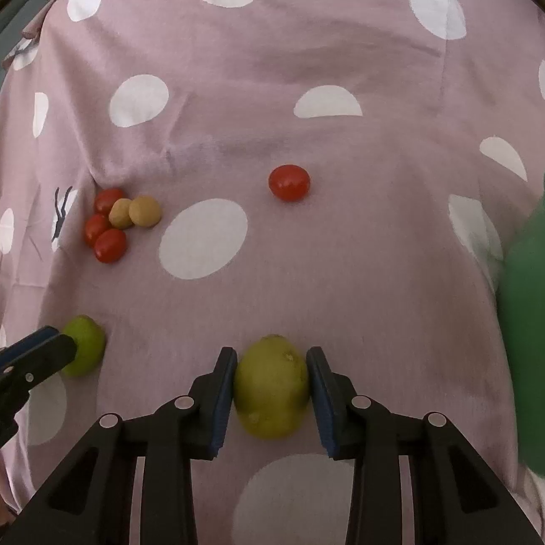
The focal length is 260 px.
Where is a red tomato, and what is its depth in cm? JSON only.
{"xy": [288, 182], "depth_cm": 16.2}
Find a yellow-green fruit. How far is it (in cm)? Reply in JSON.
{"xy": [271, 390], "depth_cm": 9.3}
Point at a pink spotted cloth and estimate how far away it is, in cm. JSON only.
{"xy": [425, 118], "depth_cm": 18.9}
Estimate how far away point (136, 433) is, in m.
0.065
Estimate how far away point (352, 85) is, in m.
0.190
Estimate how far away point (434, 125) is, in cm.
18.8
